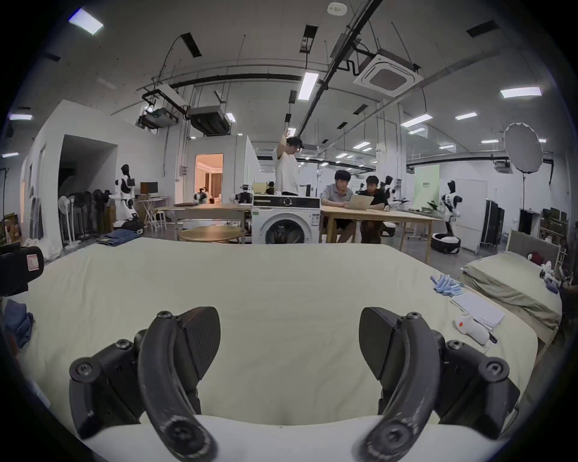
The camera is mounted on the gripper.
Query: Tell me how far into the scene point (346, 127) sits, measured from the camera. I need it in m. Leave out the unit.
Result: 8.29
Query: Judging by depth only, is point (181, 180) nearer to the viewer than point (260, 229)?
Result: No
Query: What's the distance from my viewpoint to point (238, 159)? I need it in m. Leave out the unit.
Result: 5.80
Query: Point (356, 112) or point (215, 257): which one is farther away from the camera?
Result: point (356, 112)
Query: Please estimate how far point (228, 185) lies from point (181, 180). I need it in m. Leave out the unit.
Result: 1.81
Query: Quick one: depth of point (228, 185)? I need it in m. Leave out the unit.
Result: 5.93
